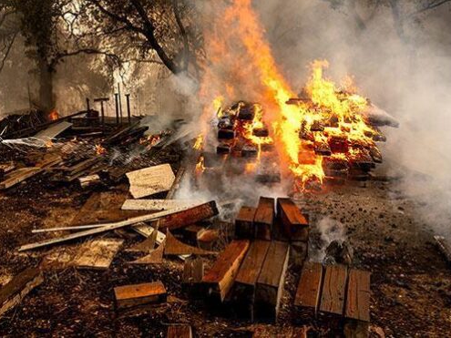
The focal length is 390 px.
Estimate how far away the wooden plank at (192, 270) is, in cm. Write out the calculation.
Edge pixels: (193, 258), (193, 283)
Actual span ≈ 26.4 cm
Apparent span = 283 − 258 = 25 px
Depth = focal length × actual span ÷ apparent span = 390 × 26.4 ÷ 25 = 411.8 cm
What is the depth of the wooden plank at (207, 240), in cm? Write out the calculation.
Edge pixels: (196, 238), (219, 238)
Actual span ≈ 28.8 cm
Apparent span = 219 − 196 = 23 px
Depth = focal length × actual span ÷ apparent span = 390 × 28.8 ÷ 23 = 488.3 cm
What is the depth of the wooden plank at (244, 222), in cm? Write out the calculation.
Edge pixels: (245, 205), (243, 238)
Actual span ≈ 35.1 cm
Apparent span = √((245 − 243)² + (238 − 205)²) = 33 px
Depth = focal length × actual span ÷ apparent span = 390 × 35.1 ÷ 33 = 414.8 cm
